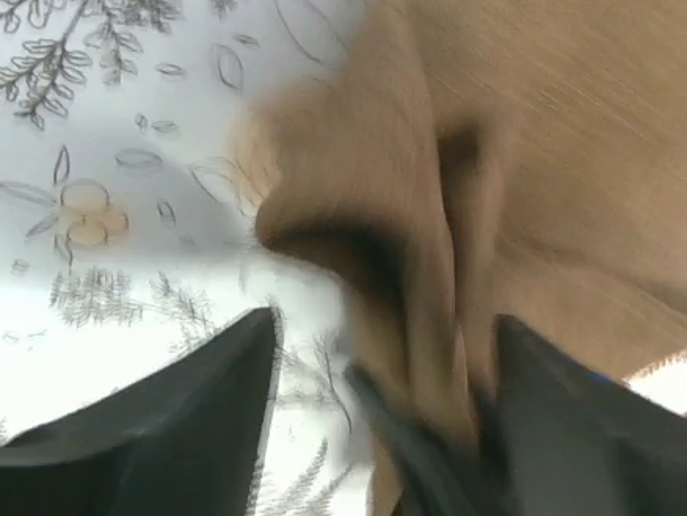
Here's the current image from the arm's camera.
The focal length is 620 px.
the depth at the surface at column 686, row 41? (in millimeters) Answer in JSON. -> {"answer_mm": 176}
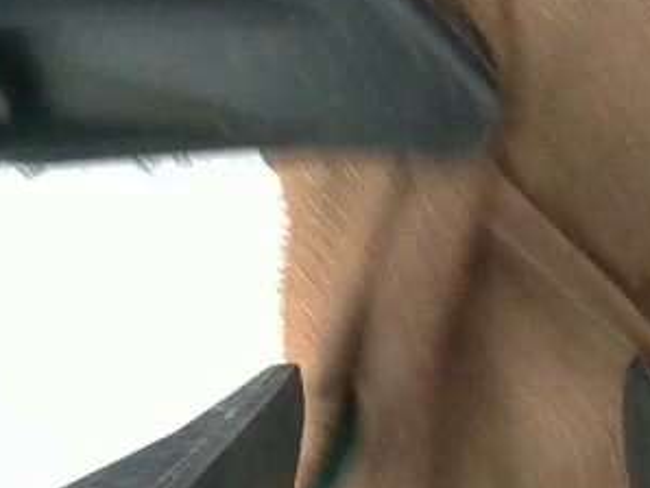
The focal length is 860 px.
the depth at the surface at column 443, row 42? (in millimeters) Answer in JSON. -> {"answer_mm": 129}
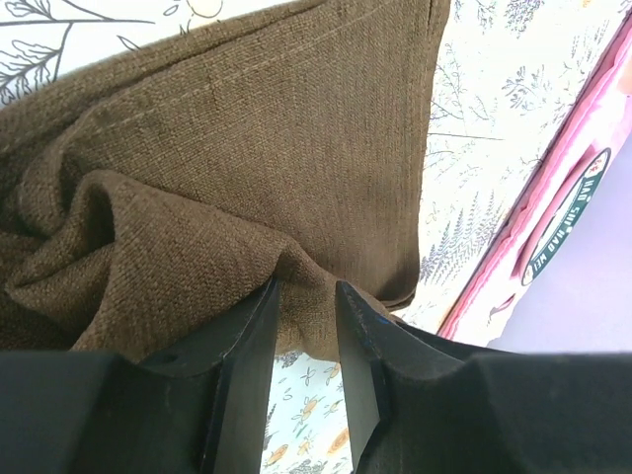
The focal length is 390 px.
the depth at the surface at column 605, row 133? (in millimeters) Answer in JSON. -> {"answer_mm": 436}
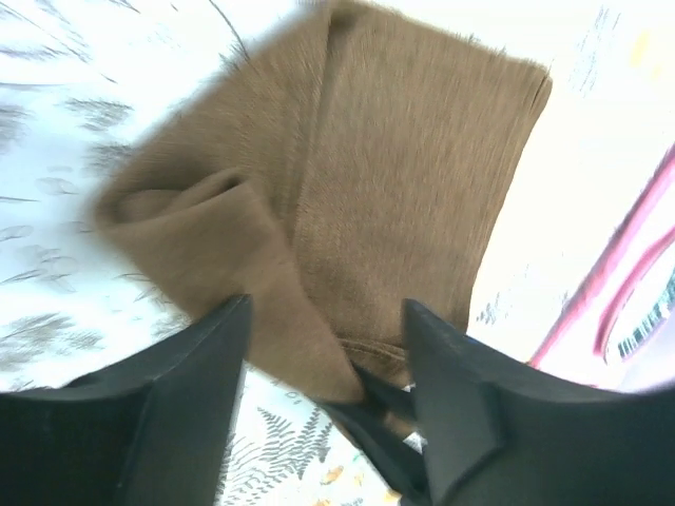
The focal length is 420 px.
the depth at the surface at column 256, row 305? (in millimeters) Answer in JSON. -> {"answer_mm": 169}
